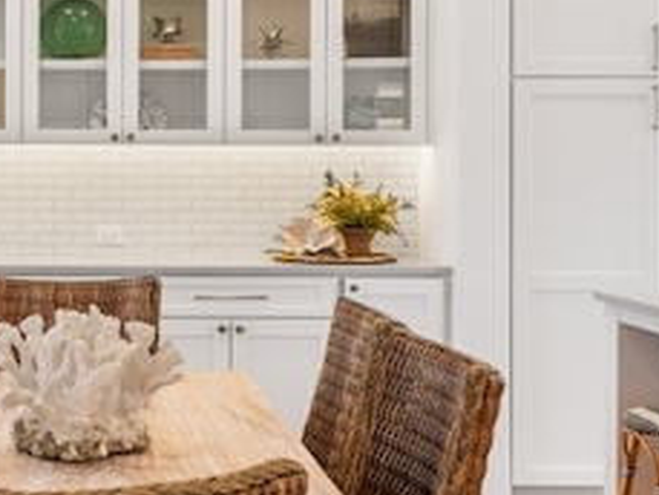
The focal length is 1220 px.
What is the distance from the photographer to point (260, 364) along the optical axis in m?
4.54

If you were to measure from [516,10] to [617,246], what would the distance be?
0.93 meters

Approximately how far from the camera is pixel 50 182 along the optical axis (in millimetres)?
4899

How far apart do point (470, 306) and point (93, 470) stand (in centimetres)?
279

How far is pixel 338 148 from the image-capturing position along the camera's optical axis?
16.5 ft

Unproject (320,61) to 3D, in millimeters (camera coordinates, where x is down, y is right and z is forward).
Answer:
(-719, -36, 4785)

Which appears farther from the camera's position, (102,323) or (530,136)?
(530,136)

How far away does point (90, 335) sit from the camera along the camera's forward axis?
6.71 ft

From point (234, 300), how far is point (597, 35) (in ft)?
5.34

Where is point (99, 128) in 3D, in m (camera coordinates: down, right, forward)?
(-0.46, -0.89, 4.70)

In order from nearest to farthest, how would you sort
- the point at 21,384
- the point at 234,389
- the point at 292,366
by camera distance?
the point at 21,384 < the point at 234,389 < the point at 292,366

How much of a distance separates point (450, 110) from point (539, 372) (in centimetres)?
100

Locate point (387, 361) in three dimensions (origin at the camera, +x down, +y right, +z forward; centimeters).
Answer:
(20, 10, 225)

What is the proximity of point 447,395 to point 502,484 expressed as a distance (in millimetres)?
2735

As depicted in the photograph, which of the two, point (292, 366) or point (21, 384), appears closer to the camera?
point (21, 384)

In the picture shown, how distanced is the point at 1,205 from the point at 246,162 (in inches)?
40.2

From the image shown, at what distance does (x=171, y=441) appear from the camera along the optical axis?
2.19 meters

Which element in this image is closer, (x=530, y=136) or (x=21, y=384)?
(x=21, y=384)

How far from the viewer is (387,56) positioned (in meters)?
4.84

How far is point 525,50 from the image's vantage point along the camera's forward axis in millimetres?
4609

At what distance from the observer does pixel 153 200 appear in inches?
196

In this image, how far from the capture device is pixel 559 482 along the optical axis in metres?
4.70

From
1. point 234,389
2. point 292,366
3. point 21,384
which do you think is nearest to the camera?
point 21,384
